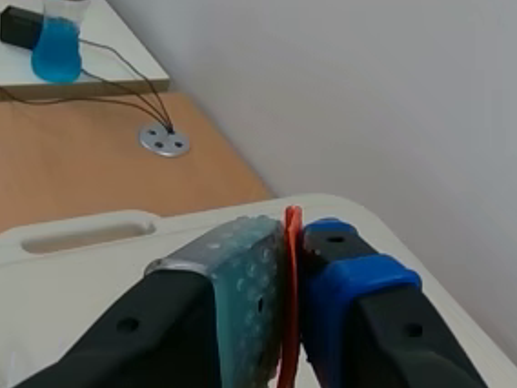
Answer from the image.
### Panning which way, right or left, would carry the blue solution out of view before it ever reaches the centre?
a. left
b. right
b. right

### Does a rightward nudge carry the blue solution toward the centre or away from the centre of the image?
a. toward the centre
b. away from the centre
a. toward the centre

